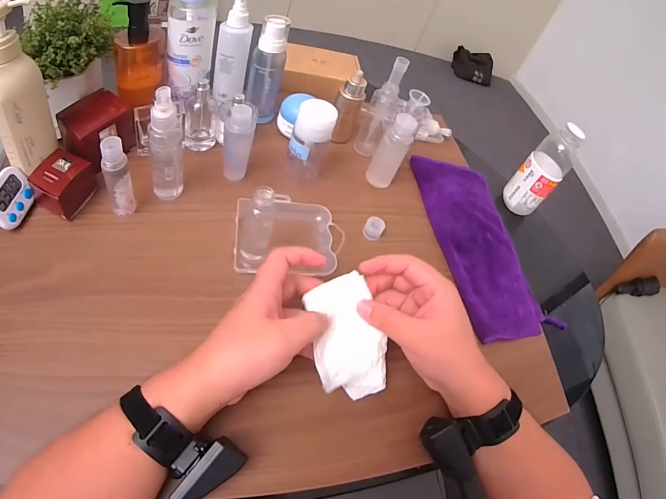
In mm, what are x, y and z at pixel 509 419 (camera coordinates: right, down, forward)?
(162, 156, 304)

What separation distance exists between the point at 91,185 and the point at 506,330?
542 millimetres

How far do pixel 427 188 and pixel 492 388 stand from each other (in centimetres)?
32.6

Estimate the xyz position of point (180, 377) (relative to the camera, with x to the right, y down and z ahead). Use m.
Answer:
(-0.112, 0.093, 0.257)

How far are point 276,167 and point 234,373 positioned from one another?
0.314 m

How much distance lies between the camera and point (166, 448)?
0.233m

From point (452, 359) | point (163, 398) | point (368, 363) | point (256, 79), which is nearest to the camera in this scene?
point (163, 398)

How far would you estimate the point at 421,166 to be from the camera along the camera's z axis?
0.578 m

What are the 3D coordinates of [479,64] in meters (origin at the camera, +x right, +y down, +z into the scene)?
(1.063, -1.361, 2.456)

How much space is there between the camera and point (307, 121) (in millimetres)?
434

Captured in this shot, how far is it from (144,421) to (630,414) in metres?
1.224

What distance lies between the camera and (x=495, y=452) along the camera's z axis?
301mm

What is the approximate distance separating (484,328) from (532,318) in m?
0.097

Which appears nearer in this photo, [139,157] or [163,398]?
[163,398]

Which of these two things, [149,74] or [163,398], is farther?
[149,74]

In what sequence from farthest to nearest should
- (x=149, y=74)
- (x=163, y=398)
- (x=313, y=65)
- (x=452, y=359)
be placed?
(x=313, y=65)
(x=149, y=74)
(x=452, y=359)
(x=163, y=398)

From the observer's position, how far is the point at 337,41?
2.091 metres

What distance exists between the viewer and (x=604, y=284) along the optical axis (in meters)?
0.942

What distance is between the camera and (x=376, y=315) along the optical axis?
0.330 metres

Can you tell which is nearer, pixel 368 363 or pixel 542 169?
pixel 368 363

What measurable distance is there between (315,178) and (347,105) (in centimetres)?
11.8

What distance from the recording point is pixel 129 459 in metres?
0.217

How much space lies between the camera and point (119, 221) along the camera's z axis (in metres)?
0.396
